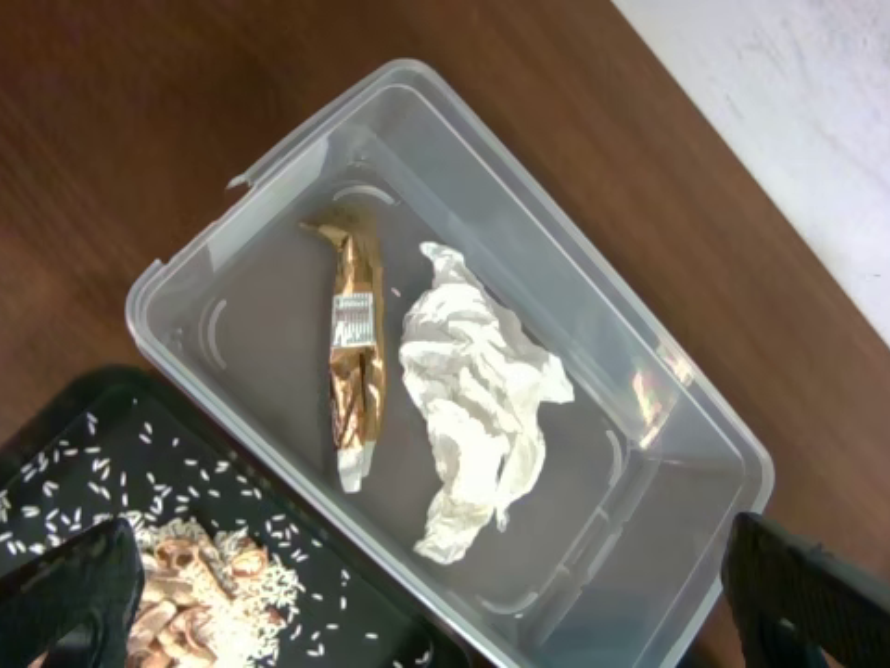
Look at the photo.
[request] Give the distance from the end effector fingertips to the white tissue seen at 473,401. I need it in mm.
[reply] The gap is 259 mm.
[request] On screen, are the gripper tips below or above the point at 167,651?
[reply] The gripper tips appear above the point at 167,651 in the shot.
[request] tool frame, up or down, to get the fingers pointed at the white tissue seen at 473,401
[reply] To aim directly at the white tissue seen at 473,401, the end effector must shift, in its own frame, down.
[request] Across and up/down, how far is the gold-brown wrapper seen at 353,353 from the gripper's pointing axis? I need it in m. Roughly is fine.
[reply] It's 0.05 m left and 0.09 m down in the gripper's frame.
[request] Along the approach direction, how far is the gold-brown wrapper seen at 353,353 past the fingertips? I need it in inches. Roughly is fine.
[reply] 9 in from the fingertips.
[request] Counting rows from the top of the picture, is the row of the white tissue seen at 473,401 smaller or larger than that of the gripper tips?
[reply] The row number is smaller for the white tissue seen at 473,401.
